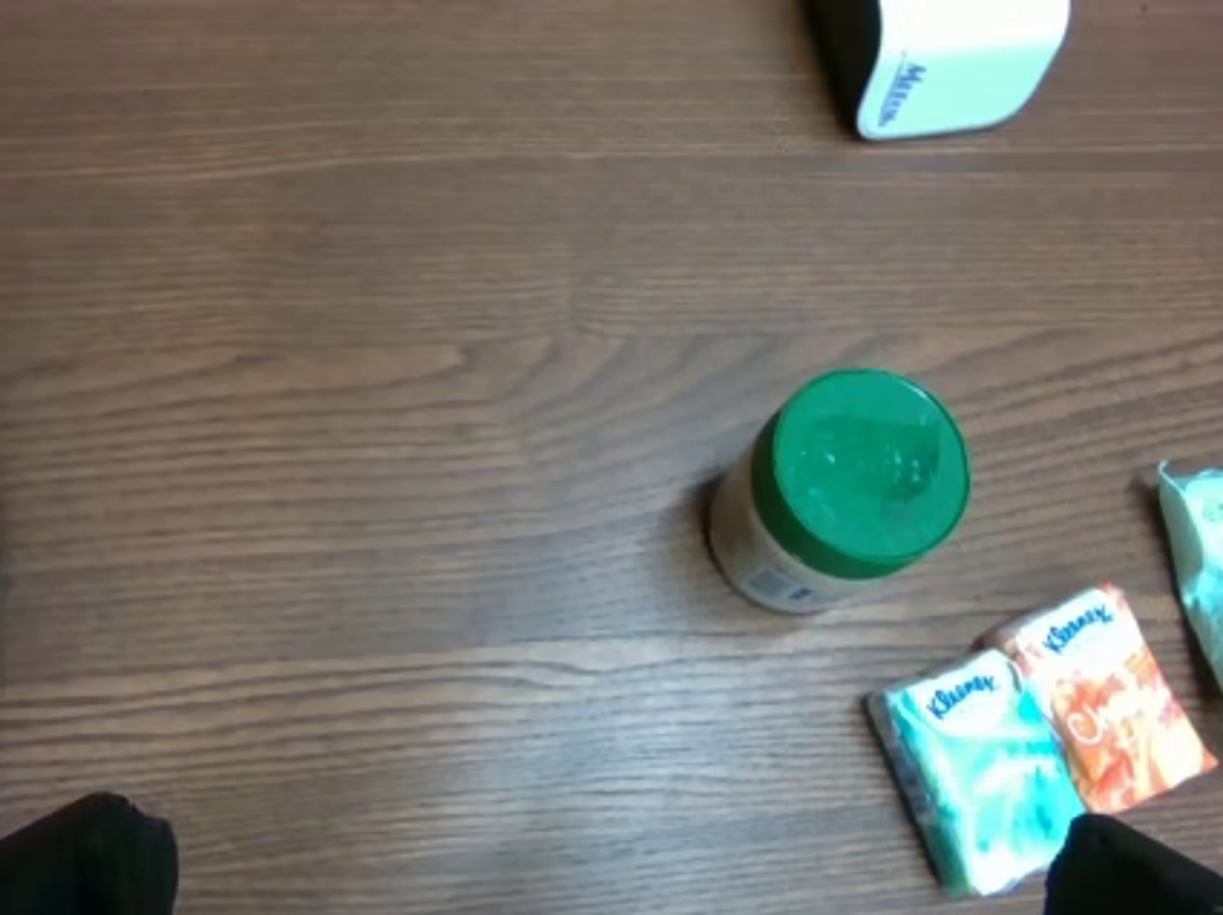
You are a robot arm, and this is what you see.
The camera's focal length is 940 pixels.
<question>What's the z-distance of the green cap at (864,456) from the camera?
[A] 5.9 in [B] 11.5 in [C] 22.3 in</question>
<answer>[B]</answer>
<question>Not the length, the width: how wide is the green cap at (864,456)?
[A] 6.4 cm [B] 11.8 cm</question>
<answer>[A]</answer>
